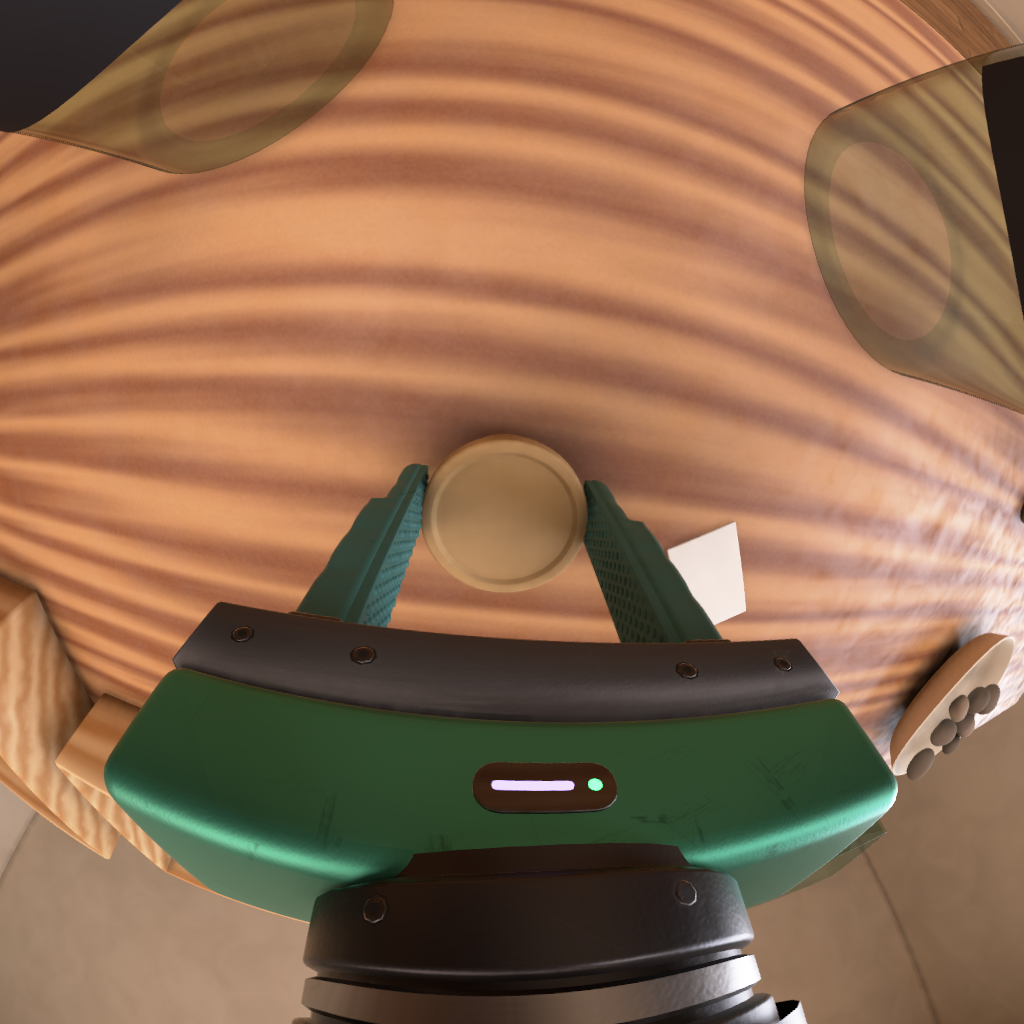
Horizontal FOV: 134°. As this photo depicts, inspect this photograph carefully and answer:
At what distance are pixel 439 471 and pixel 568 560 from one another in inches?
2.80

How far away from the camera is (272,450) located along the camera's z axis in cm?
22.8

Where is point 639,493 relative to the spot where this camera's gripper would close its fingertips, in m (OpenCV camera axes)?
(0.078, -0.003, 0.039)

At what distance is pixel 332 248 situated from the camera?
0.185 metres

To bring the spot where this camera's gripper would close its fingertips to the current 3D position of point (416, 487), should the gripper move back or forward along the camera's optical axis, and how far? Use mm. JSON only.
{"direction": "back", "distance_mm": 35}

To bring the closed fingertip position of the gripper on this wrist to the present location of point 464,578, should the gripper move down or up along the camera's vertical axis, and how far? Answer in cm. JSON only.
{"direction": "down", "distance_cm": 3.9}

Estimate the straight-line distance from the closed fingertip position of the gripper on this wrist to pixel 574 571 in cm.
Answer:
8.5

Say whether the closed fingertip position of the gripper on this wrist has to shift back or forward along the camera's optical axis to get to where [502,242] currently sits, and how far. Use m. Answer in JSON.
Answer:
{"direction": "back", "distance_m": 0.019}

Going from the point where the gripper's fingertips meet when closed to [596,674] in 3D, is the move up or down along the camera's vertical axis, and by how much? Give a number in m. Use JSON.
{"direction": "down", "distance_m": 0.036}

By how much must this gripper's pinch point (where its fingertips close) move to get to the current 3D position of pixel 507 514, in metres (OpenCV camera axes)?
(0.002, 0.009, -0.017)

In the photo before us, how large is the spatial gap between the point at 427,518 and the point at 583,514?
6.8 cm

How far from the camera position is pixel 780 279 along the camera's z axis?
195 mm

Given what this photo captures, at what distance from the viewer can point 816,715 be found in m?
0.060

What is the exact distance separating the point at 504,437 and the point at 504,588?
7.1cm

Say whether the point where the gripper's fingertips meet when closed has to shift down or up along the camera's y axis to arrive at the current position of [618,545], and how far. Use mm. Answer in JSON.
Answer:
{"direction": "down", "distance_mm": 19}

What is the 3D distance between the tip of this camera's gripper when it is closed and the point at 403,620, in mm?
127

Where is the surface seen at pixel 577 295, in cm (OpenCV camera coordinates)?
(3.3, -11.0, 20.1)

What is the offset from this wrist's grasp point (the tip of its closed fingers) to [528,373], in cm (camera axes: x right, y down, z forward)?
(1.2, -6.3, 0.9)

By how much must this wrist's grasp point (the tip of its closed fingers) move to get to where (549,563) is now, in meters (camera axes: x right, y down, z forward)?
(0.021, 0.032, -0.007)

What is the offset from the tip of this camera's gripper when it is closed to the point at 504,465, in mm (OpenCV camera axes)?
(0, -12, -27)
